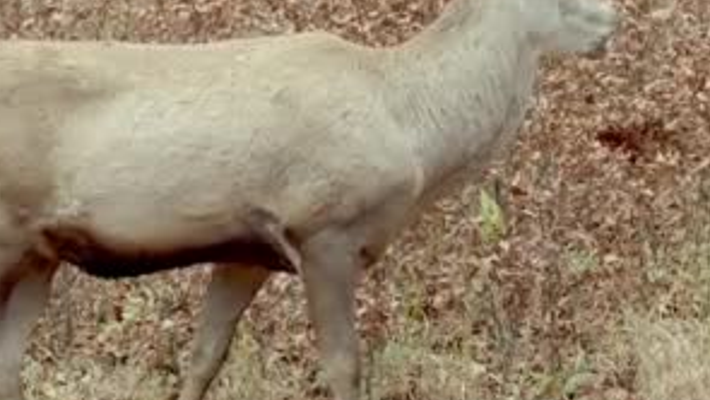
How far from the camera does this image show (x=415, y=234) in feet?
34.5

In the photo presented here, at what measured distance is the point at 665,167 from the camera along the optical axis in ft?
34.0

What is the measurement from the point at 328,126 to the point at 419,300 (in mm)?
1828

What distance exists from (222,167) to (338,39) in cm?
80

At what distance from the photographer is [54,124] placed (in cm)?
880

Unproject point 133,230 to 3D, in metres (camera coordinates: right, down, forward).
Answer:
(-0.77, 0.10, 8.72)

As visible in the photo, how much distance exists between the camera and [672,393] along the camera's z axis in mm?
9751

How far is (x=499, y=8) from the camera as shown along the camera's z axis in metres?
9.30

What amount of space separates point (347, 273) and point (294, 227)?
26cm

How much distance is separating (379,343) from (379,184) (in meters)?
1.60

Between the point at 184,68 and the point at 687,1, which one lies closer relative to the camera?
the point at 184,68

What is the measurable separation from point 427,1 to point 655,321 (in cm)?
167

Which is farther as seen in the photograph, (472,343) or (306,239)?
(472,343)

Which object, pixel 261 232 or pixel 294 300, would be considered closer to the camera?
pixel 261 232

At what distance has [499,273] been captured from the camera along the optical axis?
33.2ft

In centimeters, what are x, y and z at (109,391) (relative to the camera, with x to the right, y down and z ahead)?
(-101, 79, 1032)

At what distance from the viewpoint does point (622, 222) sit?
34.3 ft

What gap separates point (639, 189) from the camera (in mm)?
10387

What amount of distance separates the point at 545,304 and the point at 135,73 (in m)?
2.22

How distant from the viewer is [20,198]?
8736 millimetres

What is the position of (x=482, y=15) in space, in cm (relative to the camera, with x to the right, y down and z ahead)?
(48, -69, 931)
